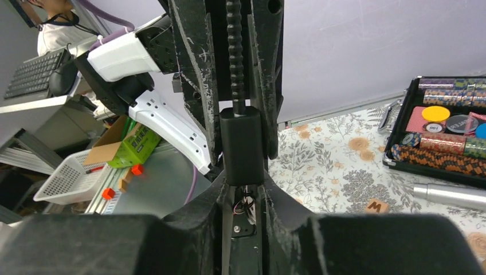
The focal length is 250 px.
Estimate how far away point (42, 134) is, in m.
2.37
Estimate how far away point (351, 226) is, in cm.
3.3
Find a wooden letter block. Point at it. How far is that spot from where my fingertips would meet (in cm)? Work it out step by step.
Where the fingertips would meet: pixel (244, 170), depth ≈ 14.9 cm
Wooden letter block: pixel (377, 206), depth ≈ 43.9 cm
Forward = object depth - fingertip depth = 43.9 - 14.9 = 29.0 cm
Right of the fingertips ≈ 23.6 cm
Down from the fingertips ≈ 10.0 cm
Distance = √(forward² + right² + down²) = √(29.0² + 23.6² + 10.0²) = 38.7 cm
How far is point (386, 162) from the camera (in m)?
0.50
